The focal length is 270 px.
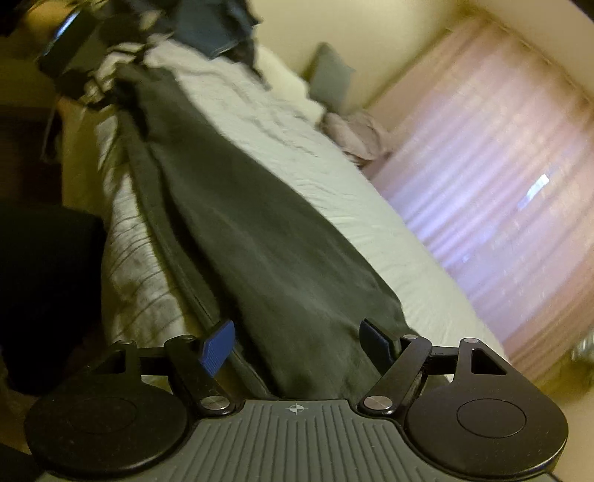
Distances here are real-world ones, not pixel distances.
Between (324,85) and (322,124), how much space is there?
11.77 inches

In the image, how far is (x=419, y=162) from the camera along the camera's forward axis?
2.055 metres

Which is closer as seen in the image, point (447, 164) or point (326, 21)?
point (326, 21)

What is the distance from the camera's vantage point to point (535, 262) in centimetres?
154.7

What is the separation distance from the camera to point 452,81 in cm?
175.7

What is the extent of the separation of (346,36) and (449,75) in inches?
40.73

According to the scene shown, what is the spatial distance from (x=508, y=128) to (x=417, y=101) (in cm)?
84.5

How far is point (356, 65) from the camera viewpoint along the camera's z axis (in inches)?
69.13

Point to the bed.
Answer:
(333,177)

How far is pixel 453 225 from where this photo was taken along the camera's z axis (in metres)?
1.949

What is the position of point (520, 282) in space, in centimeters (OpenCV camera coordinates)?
(174.0, 17.9, 163.3)

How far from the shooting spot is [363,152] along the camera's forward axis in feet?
6.642

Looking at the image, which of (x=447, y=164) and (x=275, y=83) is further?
(x=447, y=164)

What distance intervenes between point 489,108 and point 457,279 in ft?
4.838

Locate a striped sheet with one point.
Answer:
[141,229]

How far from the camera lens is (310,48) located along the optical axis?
143.2 centimetres

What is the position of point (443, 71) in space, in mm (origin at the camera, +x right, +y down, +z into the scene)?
(1306, -1668, 1780)

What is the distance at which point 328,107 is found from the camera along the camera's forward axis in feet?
5.870
